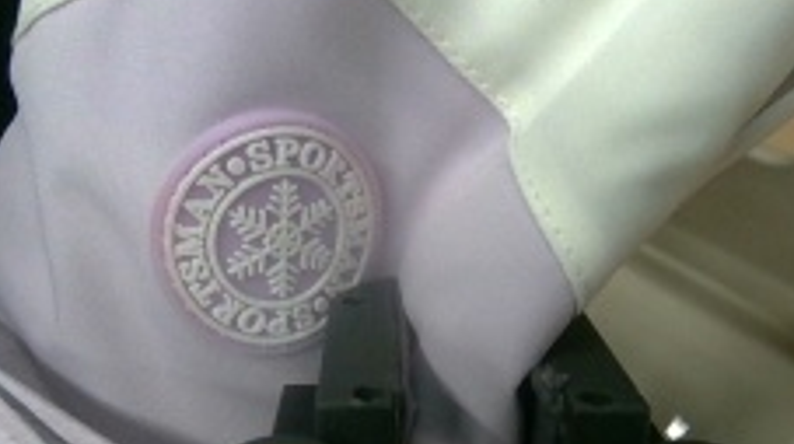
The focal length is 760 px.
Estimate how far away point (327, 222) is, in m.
0.091
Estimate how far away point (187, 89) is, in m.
0.084
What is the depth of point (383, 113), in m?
0.087
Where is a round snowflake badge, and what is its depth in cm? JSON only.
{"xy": [267, 215], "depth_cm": 9.0}
